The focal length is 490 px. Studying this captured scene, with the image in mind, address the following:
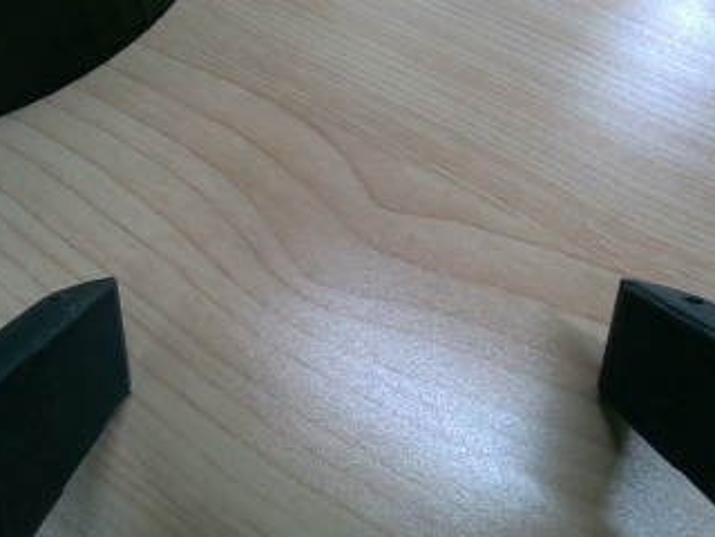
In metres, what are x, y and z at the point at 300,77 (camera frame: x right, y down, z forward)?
(-0.016, -0.053, 0.134)

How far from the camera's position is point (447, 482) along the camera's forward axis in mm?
92

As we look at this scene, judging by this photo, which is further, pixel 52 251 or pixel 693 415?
pixel 52 251

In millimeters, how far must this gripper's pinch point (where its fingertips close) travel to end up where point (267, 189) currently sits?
36

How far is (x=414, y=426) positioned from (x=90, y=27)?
0.418 feet

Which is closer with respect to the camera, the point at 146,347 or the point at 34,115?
the point at 146,347

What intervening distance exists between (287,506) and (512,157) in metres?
0.10

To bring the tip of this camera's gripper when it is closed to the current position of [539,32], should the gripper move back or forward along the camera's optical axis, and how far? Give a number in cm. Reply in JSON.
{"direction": "forward", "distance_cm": 3.5}

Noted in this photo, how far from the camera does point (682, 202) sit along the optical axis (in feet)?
0.40

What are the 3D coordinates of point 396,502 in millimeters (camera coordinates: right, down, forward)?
(7, 43, 89)

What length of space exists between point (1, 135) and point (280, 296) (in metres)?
0.09

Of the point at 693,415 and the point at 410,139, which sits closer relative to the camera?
the point at 693,415

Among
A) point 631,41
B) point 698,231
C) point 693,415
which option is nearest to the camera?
point 693,415

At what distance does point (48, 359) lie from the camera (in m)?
0.06

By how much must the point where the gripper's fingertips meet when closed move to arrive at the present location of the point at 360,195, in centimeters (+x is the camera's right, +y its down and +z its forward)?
(0.1, -2.6, 0.6)

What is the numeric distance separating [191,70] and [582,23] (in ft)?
0.38

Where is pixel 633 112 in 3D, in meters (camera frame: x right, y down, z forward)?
(0.073, -0.042, 0.135)

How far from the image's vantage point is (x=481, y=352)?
0.338ft

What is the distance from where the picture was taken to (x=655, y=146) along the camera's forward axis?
0.428ft

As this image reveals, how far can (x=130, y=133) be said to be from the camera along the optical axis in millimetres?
123

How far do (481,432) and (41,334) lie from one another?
7.8 centimetres

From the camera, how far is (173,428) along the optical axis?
0.302ft

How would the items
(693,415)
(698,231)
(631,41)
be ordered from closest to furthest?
(693,415), (698,231), (631,41)

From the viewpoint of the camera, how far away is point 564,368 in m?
0.10

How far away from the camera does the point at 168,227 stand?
0.11m

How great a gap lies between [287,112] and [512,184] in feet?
0.20

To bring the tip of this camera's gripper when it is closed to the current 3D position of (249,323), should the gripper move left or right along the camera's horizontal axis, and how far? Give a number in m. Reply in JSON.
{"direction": "left", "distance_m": 0.023}
